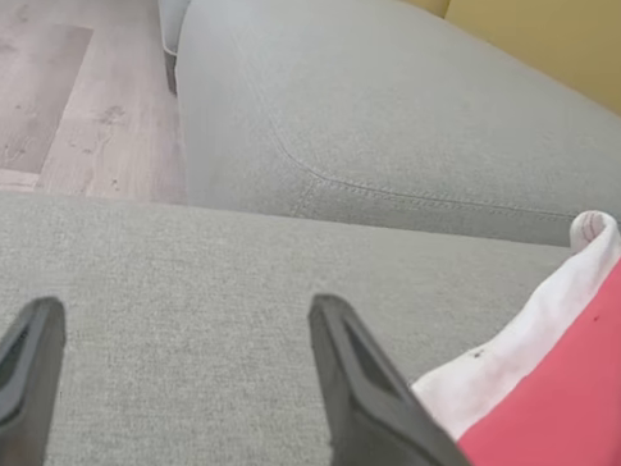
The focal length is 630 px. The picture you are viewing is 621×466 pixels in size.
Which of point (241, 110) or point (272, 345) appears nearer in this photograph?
point (272, 345)

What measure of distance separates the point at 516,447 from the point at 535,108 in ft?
2.104

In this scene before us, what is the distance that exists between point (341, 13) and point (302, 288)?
0.903m

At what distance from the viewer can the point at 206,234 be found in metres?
0.330

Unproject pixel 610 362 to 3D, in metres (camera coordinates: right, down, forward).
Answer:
(0.105, 0.047, 0.245)

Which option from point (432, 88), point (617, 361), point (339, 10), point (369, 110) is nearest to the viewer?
point (617, 361)

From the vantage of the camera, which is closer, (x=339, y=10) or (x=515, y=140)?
(x=515, y=140)

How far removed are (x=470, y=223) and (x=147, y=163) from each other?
841 millimetres

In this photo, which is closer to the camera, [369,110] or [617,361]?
[617,361]

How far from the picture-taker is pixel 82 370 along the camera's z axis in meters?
0.206

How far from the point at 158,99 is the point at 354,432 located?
1627 millimetres

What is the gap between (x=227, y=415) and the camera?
0.681 feet

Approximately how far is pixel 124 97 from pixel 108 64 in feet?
0.891

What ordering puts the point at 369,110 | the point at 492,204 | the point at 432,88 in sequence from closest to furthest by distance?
the point at 492,204
the point at 369,110
the point at 432,88

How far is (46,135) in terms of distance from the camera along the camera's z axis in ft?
4.162

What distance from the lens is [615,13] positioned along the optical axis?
1.084 metres

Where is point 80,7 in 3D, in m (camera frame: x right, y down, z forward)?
(-0.883, -0.879, 2.340)

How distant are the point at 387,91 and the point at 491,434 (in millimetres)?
555

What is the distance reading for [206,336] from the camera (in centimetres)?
24.2

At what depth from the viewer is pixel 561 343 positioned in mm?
257

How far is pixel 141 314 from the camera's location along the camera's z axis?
245 mm

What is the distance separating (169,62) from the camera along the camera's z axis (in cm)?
167.2

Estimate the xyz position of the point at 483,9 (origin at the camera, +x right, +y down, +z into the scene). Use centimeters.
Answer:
(36.0, -47.8, 146.4)
